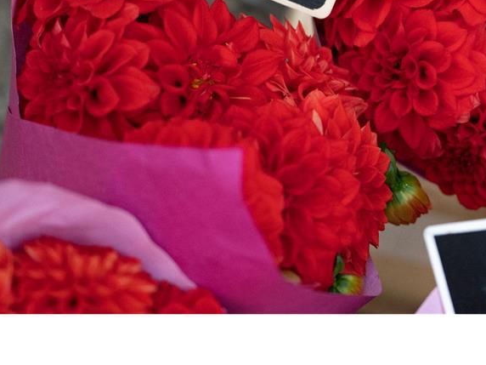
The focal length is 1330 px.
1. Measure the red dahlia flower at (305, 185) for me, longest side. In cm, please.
10.6 cm
